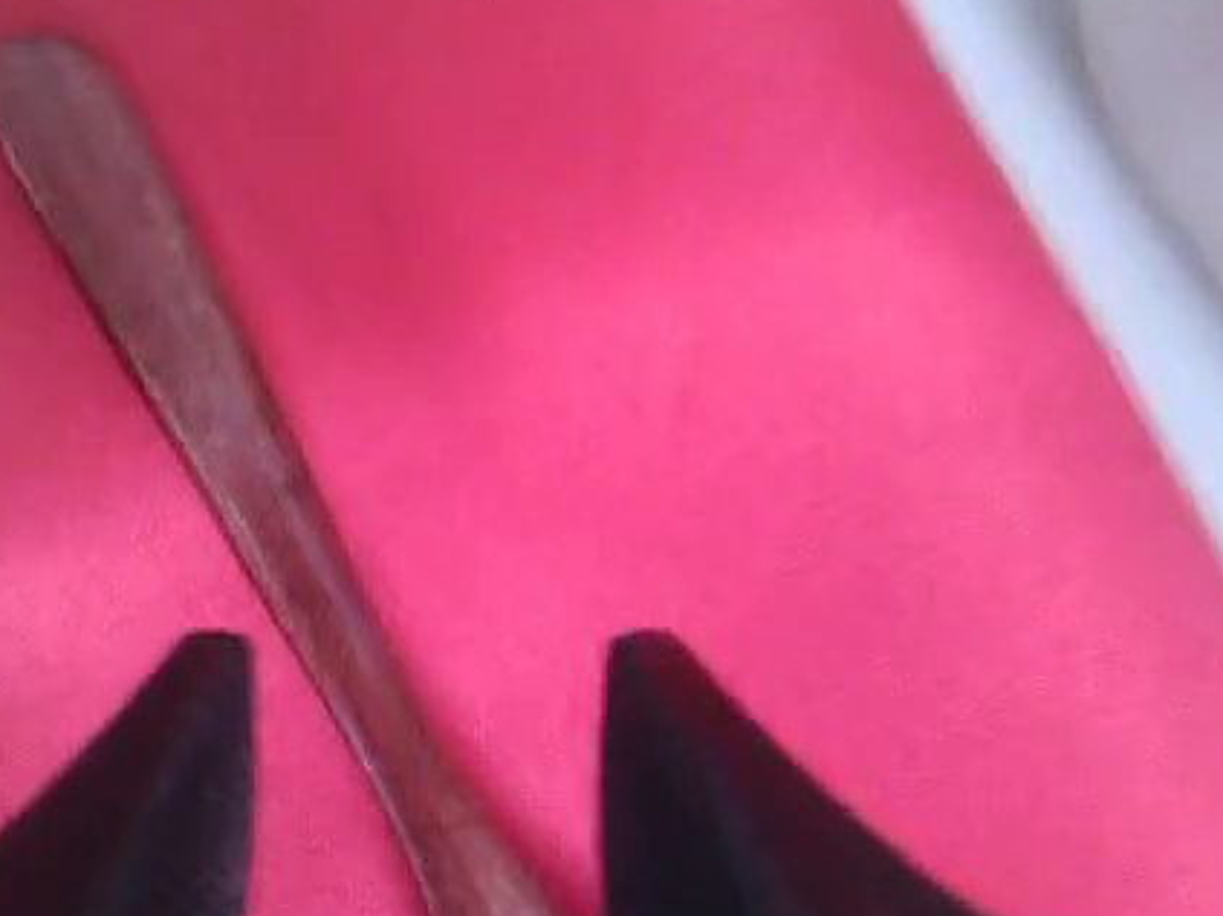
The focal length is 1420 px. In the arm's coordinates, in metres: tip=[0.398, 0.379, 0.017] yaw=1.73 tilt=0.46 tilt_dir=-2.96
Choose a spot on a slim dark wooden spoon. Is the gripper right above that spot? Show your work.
Slim dark wooden spoon: pixel (226, 455)
Spot straight below the gripper: (415, 673)
Error right in the image ≈ -0.020 m
Error up in the image ≈ 0.022 m
Image right, in the arm's axes = (cos(yaw), sin(yaw)) = (cos(1.73), sin(1.73)) = (-0.159, 0.987)
Image up, in the arm's axes = (-sin(yaw), cos(yaw)) = (-0.987, -0.159)
Move = error right × image right + error up × image up = -0.020 × (-0.159, 0.987) + 0.022 × (-0.987, -0.159) = (-0.019, -0.023) m
Goal = tip + move = (0.398, 0.379) + (-0.019, -0.023) = (0.379, 0.356) m
Distance to move = √((-0.019)² + (-0.023)²) = 0.030 m
Lined up (within 0.02 m)? 0.030 ≥ 0.02, so no
